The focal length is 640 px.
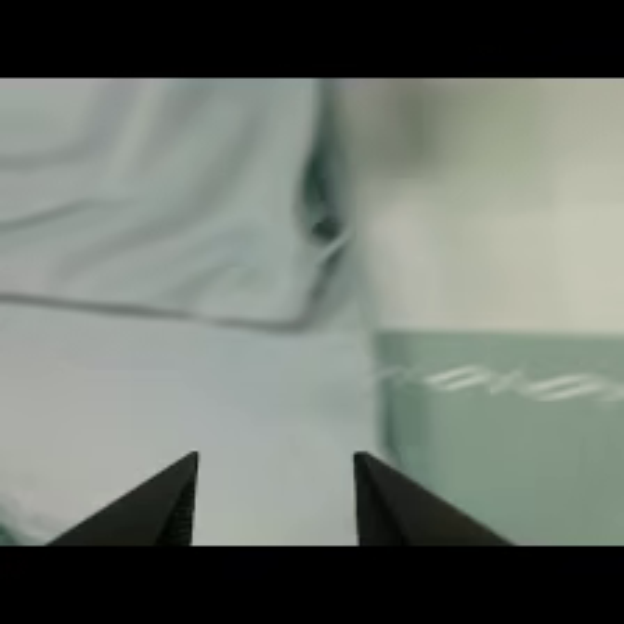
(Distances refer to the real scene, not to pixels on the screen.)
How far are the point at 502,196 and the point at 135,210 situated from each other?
164mm

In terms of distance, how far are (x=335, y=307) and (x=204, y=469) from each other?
142 mm

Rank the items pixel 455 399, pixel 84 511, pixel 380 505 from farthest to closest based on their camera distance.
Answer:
pixel 84 511 → pixel 455 399 → pixel 380 505

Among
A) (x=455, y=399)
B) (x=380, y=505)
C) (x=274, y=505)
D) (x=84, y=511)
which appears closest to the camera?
(x=380, y=505)

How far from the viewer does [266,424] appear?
305 mm

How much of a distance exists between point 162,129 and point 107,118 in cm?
3.1

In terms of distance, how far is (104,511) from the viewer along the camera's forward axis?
5.81 inches

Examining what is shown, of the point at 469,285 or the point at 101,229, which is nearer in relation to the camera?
the point at 469,285

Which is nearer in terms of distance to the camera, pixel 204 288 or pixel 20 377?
pixel 204 288

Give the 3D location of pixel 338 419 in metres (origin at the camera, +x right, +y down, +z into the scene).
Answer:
(0.029, 0.031, 0.277)

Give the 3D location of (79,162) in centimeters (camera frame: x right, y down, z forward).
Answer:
(-8.9, -8.5, 29.6)

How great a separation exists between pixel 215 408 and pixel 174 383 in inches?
1.08

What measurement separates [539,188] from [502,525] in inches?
5.21

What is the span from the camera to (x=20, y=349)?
0.40 m

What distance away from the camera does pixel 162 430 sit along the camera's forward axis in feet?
1.17

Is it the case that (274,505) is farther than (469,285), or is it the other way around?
(274,505)

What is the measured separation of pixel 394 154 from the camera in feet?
0.69

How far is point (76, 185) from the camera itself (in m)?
0.30

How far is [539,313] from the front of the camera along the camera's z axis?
0.21 meters

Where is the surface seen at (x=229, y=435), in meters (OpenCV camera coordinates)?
(-0.021, 0.045, 0.325)

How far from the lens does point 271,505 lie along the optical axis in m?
0.33

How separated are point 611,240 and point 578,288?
0.02 meters

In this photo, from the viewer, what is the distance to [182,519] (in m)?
0.17
